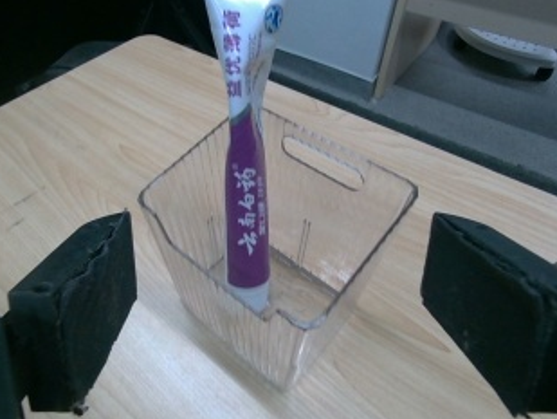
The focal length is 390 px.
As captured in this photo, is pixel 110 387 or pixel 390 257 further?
pixel 390 257

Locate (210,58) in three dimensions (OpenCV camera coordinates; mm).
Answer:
(-88, -192, 493)

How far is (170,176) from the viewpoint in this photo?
204 mm

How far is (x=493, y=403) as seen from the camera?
0.241m

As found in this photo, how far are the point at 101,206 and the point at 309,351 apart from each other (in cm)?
22.4

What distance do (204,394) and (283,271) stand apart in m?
0.100

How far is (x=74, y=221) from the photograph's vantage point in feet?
1.026

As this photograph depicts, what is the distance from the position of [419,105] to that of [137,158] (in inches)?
51.93

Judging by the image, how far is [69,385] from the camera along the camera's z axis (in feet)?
0.208

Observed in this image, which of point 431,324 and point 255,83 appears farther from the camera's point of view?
point 431,324

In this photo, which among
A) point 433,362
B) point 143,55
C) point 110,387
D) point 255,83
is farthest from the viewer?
point 143,55

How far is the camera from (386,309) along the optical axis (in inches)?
10.89

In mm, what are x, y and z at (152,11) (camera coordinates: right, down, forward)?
(-455, -711, 1370)

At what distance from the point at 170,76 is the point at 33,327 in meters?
0.451

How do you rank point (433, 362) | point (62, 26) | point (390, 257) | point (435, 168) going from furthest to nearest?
point (62, 26) → point (435, 168) → point (390, 257) → point (433, 362)

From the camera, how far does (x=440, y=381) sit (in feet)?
0.811

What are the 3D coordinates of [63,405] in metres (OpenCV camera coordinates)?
(-0.037, 0.034, 0.065)

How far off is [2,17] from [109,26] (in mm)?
406

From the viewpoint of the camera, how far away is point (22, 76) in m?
1.357

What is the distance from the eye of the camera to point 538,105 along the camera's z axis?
58.65 inches

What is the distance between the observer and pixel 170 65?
479 mm

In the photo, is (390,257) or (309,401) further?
(390,257)

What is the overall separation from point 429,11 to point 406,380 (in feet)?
4.146
